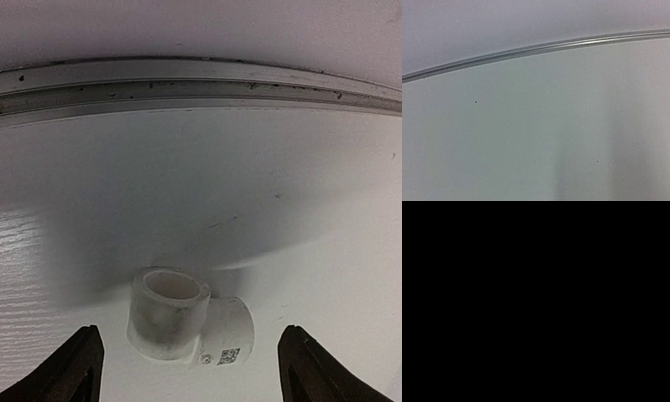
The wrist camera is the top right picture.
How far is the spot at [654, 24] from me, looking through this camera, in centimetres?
48.1 cm
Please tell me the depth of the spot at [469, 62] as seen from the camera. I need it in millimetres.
581 mm
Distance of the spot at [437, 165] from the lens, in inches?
16.3 in
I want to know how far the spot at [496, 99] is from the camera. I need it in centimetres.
46.7 cm
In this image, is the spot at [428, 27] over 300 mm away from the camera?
yep
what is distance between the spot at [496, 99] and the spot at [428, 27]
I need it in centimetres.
23.7 cm
